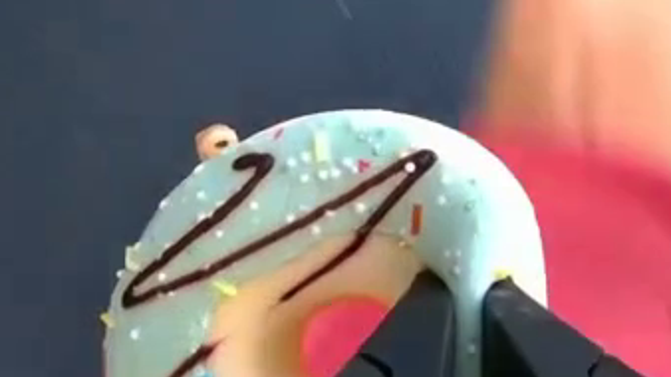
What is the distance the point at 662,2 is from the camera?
201 mm

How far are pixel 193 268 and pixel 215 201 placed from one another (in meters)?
0.012

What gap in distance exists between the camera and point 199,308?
0.357 feet

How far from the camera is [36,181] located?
18.0cm

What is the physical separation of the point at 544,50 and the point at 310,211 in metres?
0.124

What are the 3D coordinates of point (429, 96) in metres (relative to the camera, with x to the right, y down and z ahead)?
(0.029, -0.028, 0.192)

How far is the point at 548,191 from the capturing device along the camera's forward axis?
0.596 ft

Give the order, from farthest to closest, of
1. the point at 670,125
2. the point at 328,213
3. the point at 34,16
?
the point at 670,125 → the point at 34,16 → the point at 328,213

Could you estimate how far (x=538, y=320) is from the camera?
8.2 cm

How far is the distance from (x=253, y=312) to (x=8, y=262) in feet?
0.331

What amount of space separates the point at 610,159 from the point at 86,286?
15.0 centimetres

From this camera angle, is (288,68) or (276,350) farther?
(288,68)

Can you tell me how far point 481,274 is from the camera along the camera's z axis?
0.315 feet

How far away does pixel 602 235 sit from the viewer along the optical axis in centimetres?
18.9

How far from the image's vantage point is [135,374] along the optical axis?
109 mm

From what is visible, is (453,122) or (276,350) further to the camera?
(453,122)

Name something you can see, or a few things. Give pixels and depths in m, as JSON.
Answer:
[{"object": "pale green iced donut", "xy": [296, 276], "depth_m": 0.110}]

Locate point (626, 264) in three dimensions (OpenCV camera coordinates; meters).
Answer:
(0.091, 0.024, 0.192)
